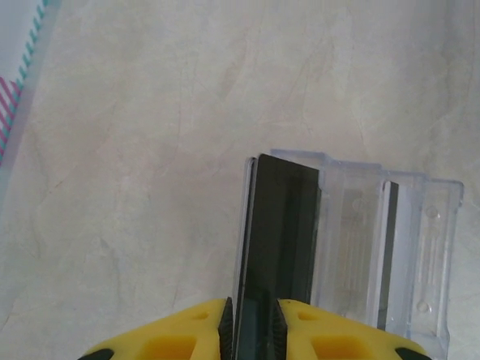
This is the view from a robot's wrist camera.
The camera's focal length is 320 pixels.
Q: Figure out the three-component gripper-frame offset to the black credit card at <275, 243>.
A: 9 millimeters to the right; 0 millimeters up; 37 millimeters forward
